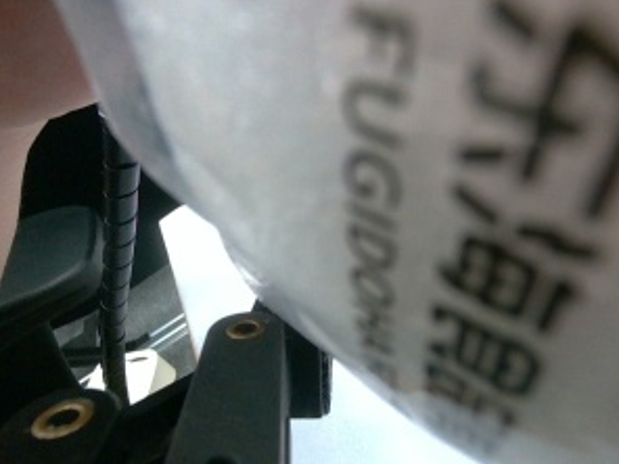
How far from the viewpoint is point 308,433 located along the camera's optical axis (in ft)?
0.741

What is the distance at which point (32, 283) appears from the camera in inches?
9.41

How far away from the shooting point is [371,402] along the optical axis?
0.221 meters

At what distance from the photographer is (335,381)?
23.7 centimetres

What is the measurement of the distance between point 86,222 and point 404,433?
21.1cm

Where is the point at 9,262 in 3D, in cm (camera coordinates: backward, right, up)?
(-26.4, -16.1, -1.6)

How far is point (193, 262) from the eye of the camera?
1.175ft

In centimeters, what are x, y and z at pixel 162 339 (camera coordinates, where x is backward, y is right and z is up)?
(-126.9, -39.1, -29.0)

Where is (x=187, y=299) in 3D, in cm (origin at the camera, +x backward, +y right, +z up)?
(-33.5, -8.6, -4.9)

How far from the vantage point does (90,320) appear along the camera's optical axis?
4.737ft

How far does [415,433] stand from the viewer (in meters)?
0.202

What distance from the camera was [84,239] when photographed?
0.860 ft

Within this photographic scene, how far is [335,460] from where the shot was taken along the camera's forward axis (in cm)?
21.1
